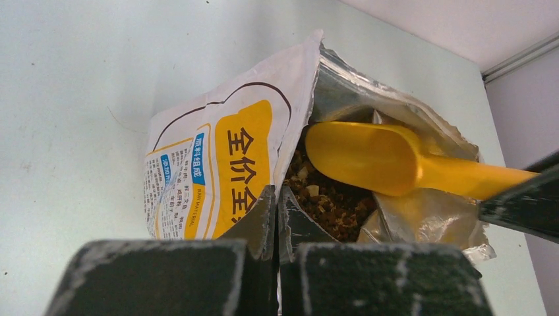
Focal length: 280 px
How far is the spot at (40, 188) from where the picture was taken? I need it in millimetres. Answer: 303
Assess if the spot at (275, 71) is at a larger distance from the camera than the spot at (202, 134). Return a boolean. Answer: false
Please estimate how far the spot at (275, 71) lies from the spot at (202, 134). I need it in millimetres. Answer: 77
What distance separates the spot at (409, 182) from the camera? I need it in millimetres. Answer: 179
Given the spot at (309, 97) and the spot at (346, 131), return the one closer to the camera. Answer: spot at (309, 97)
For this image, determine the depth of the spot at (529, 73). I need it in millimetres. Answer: 770
